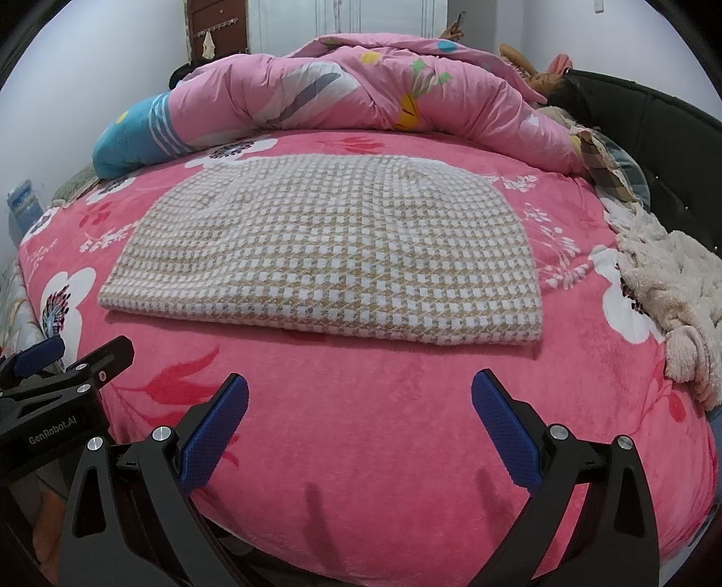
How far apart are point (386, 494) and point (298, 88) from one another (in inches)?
31.04

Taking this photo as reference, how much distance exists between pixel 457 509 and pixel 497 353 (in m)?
0.12

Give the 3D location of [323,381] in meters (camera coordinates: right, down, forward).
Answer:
(-0.024, 0.059, 0.190)

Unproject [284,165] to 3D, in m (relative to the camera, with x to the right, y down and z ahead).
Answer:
(-0.098, -0.179, 0.334)

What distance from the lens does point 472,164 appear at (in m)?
0.47

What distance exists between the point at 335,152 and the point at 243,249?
1.264 ft

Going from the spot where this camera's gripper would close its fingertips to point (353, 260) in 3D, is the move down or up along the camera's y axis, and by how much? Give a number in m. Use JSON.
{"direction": "up", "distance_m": 0.067}

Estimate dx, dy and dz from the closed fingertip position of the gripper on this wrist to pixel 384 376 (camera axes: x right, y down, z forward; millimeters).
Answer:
(18, 19, 63)

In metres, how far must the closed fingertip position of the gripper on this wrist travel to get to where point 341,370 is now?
0.07

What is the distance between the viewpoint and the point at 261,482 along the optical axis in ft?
0.46

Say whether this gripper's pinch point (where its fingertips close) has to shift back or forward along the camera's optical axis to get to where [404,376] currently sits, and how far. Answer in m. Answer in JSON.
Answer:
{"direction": "forward", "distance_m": 0.063}

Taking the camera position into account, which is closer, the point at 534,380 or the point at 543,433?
the point at 543,433

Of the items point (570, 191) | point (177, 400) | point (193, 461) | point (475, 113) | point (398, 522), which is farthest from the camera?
point (475, 113)

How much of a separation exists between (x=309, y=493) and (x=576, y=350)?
0.25m

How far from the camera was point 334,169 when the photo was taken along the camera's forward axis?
1.008 feet

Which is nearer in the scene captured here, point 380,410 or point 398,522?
point 398,522

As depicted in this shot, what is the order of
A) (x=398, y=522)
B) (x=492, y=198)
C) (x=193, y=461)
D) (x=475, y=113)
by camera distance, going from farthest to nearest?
(x=475, y=113)
(x=492, y=198)
(x=398, y=522)
(x=193, y=461)

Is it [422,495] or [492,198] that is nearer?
[422,495]

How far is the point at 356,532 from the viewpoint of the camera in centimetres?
12.2

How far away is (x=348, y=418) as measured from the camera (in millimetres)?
172

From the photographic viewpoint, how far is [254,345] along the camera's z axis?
0.21 metres

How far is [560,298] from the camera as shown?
9.42 inches

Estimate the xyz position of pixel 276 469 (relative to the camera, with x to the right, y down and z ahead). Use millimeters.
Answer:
(-52, 109, 148)

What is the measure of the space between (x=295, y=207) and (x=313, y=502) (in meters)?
0.25

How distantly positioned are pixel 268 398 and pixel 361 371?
0.07 m

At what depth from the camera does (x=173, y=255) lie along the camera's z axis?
0.807 feet

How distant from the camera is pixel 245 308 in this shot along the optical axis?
203 mm
